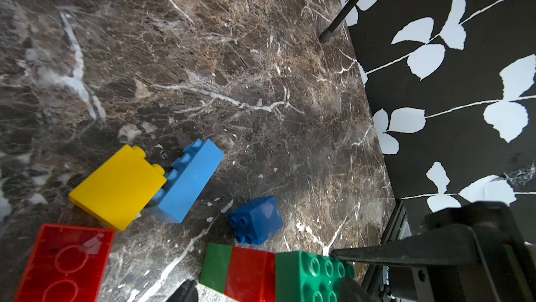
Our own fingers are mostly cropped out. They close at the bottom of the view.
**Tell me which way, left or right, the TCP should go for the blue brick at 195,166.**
Left

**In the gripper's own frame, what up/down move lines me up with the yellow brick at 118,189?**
Up 1.0 in

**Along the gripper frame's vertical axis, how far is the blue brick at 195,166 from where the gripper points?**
Up 0.8 in

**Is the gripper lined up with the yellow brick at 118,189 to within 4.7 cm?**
No

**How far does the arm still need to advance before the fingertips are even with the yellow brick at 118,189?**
1.6 in

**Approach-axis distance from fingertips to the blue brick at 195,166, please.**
3.1 in

